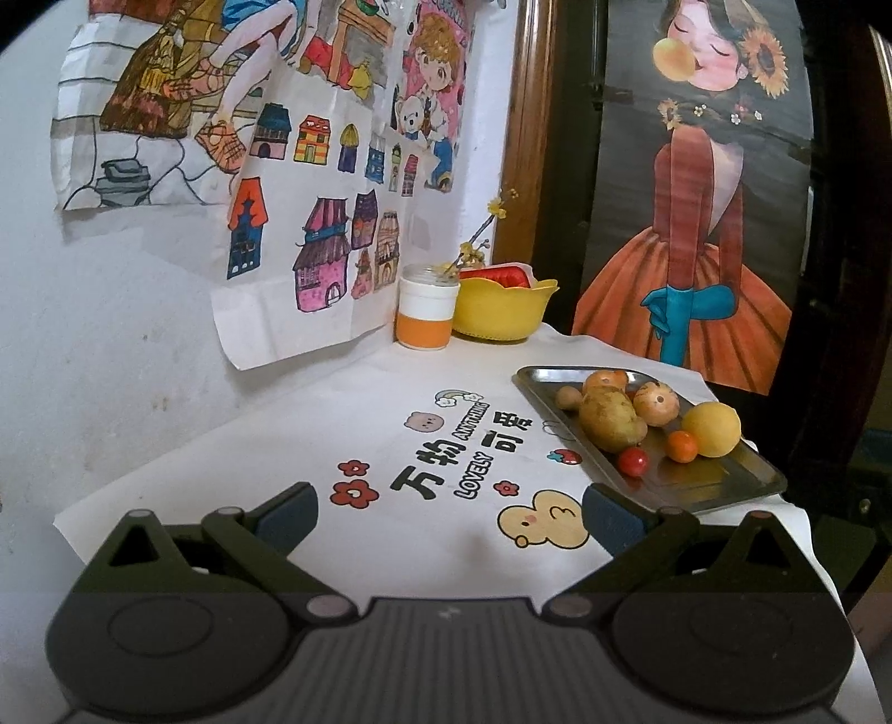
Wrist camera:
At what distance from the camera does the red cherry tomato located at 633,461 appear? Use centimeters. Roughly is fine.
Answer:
31cm.
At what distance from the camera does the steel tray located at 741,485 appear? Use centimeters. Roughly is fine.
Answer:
31cm.
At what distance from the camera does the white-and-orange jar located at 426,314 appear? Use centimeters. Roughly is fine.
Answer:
55cm.
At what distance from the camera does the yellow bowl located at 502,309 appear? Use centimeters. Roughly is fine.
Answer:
60cm.
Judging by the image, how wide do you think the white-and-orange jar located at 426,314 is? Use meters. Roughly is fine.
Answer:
0.08m.
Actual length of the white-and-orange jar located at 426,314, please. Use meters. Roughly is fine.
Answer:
0.13m.
